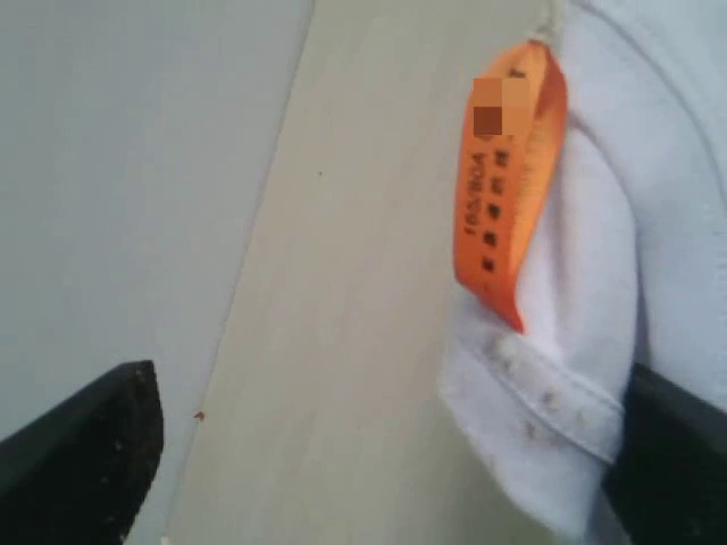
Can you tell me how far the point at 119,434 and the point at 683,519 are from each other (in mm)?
94

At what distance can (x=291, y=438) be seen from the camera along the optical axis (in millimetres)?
315

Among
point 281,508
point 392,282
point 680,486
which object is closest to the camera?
point 680,486

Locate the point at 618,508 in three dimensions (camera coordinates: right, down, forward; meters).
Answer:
(0.048, 0.049, 0.106)

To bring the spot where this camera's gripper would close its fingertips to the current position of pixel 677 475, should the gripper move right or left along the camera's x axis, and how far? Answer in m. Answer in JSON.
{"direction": "right", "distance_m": 0.047}

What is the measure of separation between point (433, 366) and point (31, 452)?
0.549 ft

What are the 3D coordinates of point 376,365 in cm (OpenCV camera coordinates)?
(0.7, 5.4, 25.8)

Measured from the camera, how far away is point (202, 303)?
362mm

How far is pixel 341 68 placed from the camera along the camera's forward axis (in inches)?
11.23

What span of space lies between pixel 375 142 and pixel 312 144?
5.4 centimetres

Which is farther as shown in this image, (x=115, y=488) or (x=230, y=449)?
(x=230, y=449)

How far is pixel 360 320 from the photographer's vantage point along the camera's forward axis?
10.57 inches

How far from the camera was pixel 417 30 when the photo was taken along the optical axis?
0.241m

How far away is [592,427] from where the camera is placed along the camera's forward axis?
91mm

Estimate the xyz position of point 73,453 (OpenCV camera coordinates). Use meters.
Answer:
(-0.045, 0.032, 0.088)

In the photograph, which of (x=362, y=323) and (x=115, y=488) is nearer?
(x=115, y=488)

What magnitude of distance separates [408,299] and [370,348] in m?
0.035

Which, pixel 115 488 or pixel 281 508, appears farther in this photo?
pixel 281 508

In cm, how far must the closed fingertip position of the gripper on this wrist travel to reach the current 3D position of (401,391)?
13.0

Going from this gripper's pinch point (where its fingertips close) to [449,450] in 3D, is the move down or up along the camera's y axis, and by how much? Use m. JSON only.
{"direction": "down", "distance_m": 0.049}

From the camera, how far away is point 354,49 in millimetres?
277

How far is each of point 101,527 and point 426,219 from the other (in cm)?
16.6

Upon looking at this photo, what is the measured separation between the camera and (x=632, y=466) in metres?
0.099

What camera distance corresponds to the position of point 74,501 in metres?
0.088

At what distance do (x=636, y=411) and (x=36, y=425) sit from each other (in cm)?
9.9

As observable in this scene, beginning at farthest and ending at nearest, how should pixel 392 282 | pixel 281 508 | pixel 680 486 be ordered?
pixel 281 508, pixel 392 282, pixel 680 486

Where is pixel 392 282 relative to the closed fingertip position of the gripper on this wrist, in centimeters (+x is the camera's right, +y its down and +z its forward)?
(1.2, -1.6, 13.1)
